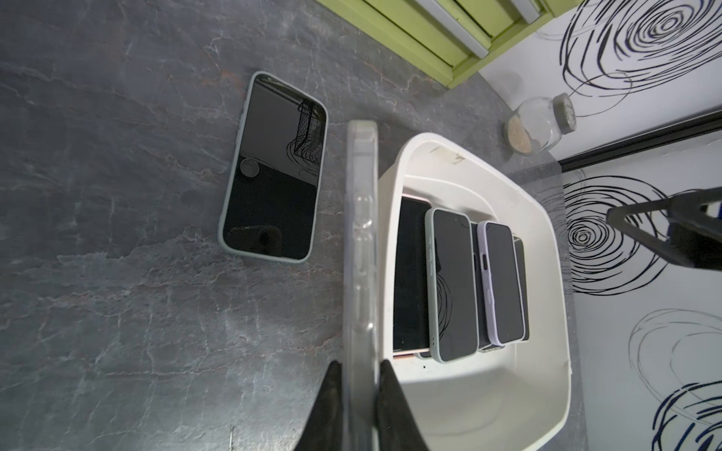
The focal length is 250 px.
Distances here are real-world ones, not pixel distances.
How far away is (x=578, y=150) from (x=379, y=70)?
0.747m

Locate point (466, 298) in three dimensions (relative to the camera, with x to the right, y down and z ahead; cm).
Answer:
(12.1, 7.4, 28.1)

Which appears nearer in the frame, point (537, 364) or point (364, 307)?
point (364, 307)

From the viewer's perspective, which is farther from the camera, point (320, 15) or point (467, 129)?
point (467, 129)

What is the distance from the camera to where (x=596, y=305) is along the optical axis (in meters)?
0.657

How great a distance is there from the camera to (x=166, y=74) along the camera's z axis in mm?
185

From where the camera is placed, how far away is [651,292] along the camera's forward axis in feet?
1.927

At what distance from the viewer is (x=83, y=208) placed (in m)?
0.150

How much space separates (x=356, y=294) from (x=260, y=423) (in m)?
0.175

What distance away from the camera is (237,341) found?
0.610ft

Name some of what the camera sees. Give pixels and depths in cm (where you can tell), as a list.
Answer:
- phone (361, 233): 7.9 cm
- glass jar (541, 124)

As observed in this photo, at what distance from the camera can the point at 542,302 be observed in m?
0.404

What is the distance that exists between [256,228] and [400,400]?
0.165m

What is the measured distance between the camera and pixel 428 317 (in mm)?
256

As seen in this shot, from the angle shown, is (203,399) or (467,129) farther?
(467,129)

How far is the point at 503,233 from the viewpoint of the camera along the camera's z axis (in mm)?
362

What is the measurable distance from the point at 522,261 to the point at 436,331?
9.77 inches

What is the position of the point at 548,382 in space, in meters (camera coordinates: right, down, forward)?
(0.271, 0.206, 0.358)
